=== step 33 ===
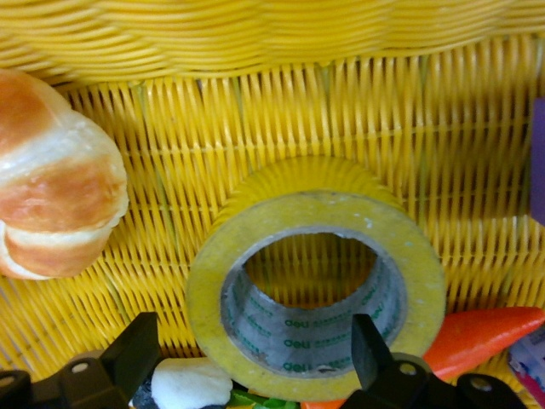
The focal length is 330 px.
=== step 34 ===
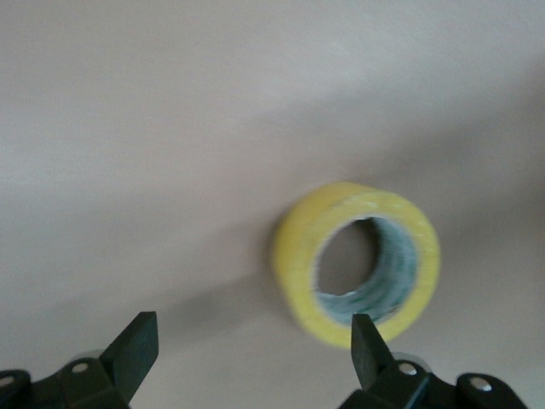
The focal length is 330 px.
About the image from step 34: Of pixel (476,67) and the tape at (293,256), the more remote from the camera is pixel (476,67).
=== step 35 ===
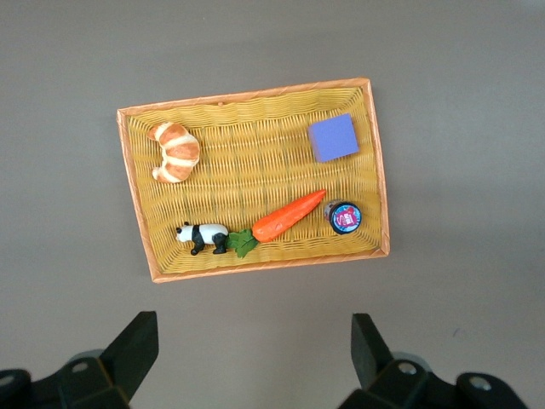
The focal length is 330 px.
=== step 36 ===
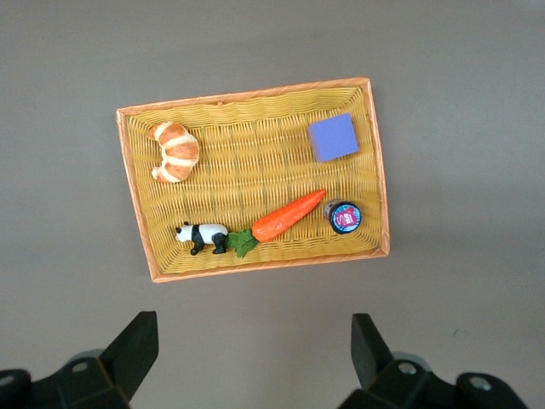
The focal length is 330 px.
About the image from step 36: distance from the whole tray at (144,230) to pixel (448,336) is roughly 0.582 m
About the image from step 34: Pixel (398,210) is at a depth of 0.218 m.
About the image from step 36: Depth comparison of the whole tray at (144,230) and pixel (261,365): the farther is pixel (261,365).
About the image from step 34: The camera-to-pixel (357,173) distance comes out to 0.255 m.
